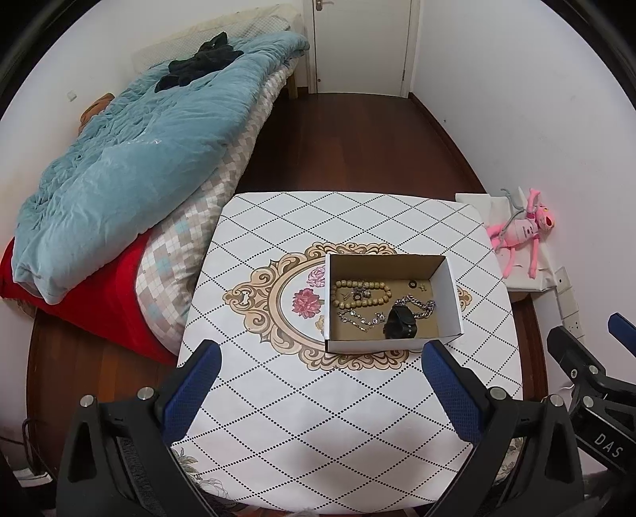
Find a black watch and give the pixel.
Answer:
(399, 324)

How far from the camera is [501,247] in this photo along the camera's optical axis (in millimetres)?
714

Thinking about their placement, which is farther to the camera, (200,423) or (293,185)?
(293,185)

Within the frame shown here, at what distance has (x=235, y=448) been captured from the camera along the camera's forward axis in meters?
0.257

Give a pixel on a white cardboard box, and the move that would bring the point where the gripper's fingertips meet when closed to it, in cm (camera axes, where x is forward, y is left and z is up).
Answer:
(451, 294), offset (16.9, -18.1, 0.2)

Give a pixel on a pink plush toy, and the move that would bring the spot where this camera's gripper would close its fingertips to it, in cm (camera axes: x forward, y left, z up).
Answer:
[521,230], offset (51.5, -72.2, 17.7)

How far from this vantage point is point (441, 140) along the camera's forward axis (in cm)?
138.7

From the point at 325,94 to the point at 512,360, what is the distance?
2.289 meters

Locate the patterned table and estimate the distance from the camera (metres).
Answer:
[318, 417], 0.284 metres

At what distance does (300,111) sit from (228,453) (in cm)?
198.2

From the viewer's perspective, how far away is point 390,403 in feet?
0.948

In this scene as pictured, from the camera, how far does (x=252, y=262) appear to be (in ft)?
1.329

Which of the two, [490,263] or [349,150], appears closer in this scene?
[490,263]

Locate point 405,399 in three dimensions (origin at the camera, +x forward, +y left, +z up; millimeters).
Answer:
(290, -119, -179)

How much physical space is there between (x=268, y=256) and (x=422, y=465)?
0.415 meters

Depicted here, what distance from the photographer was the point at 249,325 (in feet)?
1.151

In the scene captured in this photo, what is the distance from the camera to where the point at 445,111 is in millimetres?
1250

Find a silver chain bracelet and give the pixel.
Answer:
(417, 306)

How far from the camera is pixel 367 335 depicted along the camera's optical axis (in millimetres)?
338

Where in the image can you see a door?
(361, 43)

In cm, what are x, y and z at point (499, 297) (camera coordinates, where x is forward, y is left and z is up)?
(35.6, -32.7, -4.9)

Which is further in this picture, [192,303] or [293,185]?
[293,185]

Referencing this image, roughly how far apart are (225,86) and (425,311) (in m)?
0.817
